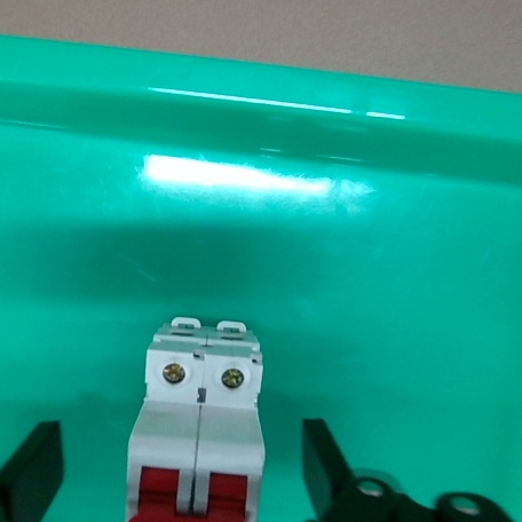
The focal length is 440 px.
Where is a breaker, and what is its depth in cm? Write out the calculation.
Location: (197, 444)
Edges: (133, 428), (261, 434)
Apparent size = sqrt((261 - 133)^2 + (434 - 428)^2) = 128 px
Actual size ≈ 3.5 cm
Distance = focal length * actual size / apparent size = 440 * 3.5 / 128 = 12.0 cm
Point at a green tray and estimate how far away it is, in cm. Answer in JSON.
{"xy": [52, 198], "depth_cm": 16.9}
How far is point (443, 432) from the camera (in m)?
0.179
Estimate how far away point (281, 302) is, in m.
0.173
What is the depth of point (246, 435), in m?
0.121
